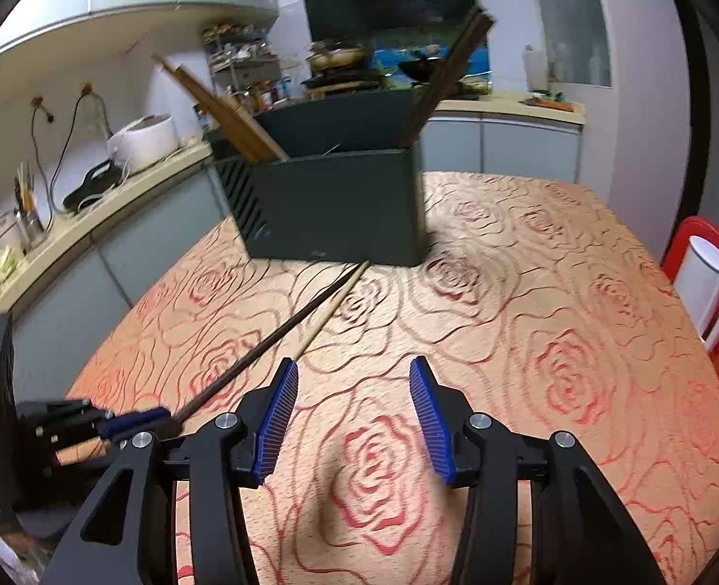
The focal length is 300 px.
Depth-wise, the dark chopstick seen at (x=261, y=353) or the tablecloth seen at (x=548, y=362): which comes first?
Answer:
The tablecloth sits closer.
In three-dimensional space, how far apart are the light chopstick seen at (x=330, y=310) and the rice cooker seen at (x=143, y=141)? Report lengths in centimetres.
Answer:
108.6 centimeters or so.
How far from the camera would you say the light chopstick seen at (x=330, y=310) is? Report lengths in centimetres.
Answer:
Maybe 25.2 centimeters.
How far off is the point at (x=453, y=514) from whoever took this picture? Report lengths in centimetres.
Answer:
11.5 centimeters, roughly.
